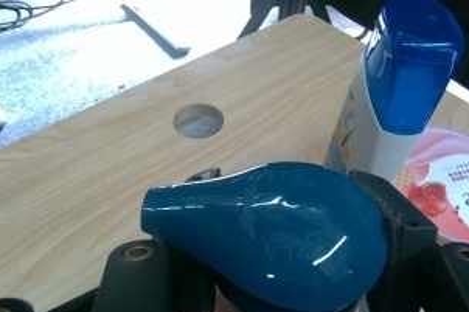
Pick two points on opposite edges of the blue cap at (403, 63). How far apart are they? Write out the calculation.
True size: about 3.6 cm
Edge pixels: (368, 51), (447, 79)
Apparent size = sqrt((447 - 368)^2 + (79 - 51)^2) = 84 px
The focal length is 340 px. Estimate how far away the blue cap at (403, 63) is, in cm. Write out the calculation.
Distance from the camera = focal length * true size / apparent size = 340 * 3.6 / 84 = 14.6 cm
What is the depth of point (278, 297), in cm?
7.2
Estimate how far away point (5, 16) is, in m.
1.527
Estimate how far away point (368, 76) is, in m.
0.154
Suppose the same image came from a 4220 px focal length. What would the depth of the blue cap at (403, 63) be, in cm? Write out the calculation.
Distance from the camera = focal length * true size / apparent size = 4220 * 3.6 / 84 = 180.9 cm
